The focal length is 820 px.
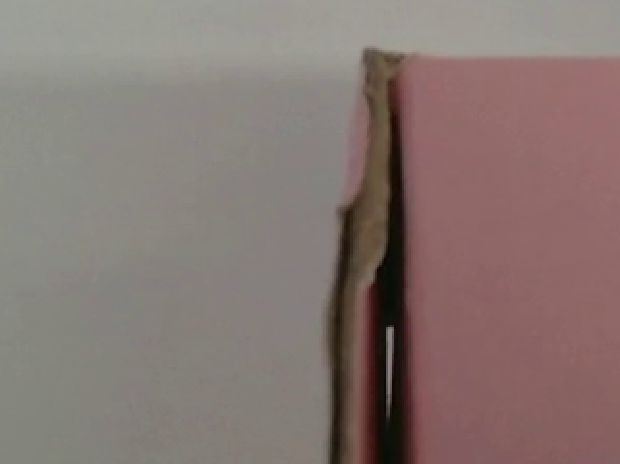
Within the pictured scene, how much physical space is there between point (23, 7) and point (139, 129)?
66mm

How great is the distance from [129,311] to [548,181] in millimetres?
191

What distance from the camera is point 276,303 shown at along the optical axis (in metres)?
0.261

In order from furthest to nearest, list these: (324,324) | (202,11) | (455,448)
(202,11) > (324,324) > (455,448)

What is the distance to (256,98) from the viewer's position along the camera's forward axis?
305mm

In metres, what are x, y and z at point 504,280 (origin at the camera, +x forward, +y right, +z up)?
(0.069, 0.017, -0.004)

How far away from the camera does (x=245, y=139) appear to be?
293 millimetres

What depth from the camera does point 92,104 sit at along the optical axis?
0.284m

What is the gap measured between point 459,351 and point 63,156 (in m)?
0.227

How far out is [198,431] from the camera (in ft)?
0.761

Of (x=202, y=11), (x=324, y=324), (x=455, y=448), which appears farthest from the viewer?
(x=202, y=11)

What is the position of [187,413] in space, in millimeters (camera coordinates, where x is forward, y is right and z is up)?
(234, -34, -52)

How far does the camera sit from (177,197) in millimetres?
273

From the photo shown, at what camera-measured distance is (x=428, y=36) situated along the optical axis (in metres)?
0.350

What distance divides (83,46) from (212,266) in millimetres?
98

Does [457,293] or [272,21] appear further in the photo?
[272,21]

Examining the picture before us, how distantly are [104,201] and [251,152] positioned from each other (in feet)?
0.181

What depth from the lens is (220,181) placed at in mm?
281

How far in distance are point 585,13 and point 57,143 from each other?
260 millimetres

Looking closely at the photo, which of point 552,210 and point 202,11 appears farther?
point 202,11

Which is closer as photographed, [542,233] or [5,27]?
[542,233]

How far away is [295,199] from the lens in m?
0.285

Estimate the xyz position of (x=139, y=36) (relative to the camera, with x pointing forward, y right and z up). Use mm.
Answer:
(306, -62, 72)
